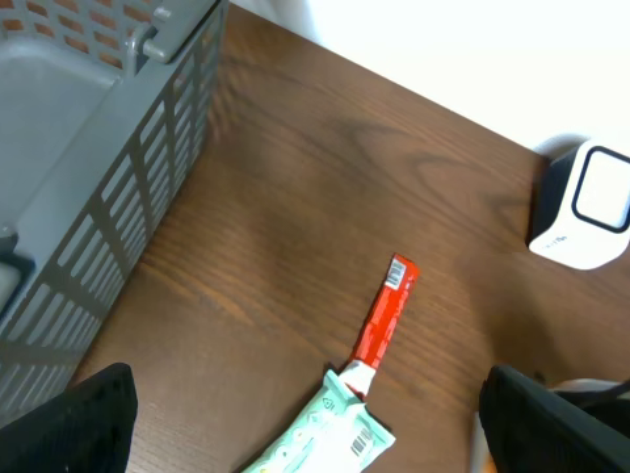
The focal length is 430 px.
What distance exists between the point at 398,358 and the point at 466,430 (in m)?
0.096

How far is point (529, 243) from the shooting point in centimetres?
50.7

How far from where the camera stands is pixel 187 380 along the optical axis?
0.381 metres

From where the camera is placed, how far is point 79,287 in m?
0.230

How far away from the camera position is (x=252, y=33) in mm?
527

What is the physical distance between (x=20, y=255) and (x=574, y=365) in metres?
0.528

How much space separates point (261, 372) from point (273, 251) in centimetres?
11.9

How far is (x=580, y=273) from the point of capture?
51.5 cm

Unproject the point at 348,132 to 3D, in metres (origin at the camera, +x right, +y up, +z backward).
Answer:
(0.039, 0.124, -0.509)

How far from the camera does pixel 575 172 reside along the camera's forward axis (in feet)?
1.522

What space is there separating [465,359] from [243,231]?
0.266 meters

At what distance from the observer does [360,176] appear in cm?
49.2

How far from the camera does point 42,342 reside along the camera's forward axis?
0.214 m

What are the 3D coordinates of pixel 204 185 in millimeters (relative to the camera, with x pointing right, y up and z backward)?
(-117, 53, -445)

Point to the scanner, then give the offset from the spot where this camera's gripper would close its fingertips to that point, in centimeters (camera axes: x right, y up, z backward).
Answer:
(592, 204), offset (30.2, 6.8, -36.8)

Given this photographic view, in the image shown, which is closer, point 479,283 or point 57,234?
point 57,234

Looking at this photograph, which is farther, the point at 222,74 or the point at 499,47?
the point at 222,74

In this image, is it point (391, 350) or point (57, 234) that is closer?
point (57, 234)
